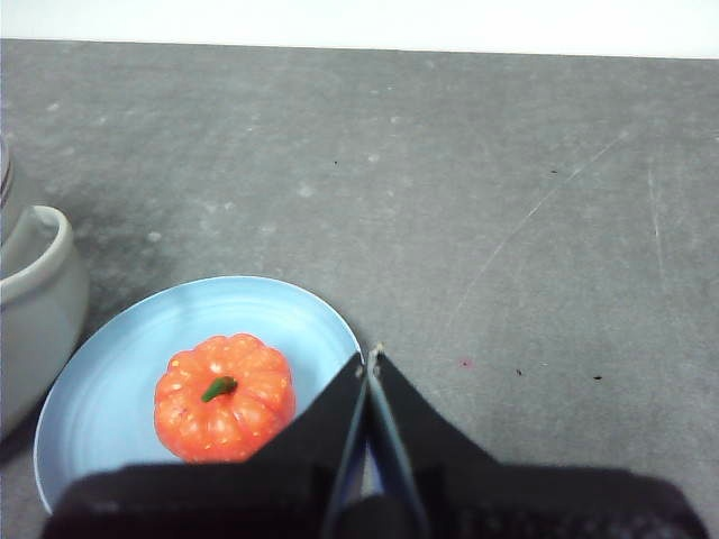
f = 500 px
- Estimate the true distance between the plate at pixel (100, 393) and pixel (281, 295). Round it.
- around 0.13 meters
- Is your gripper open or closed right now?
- My gripper is closed, with its fingertips meeting.
- How far is the pumpkin at pixel (226, 398) to pixel (145, 66)? Round it.
- around 0.58 meters
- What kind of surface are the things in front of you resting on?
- A grey, scuffed flat surface
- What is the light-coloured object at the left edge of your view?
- It is a pale, rounded pot-like container with a curved lip, only partly in view.
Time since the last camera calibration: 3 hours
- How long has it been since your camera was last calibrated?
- 3 hours
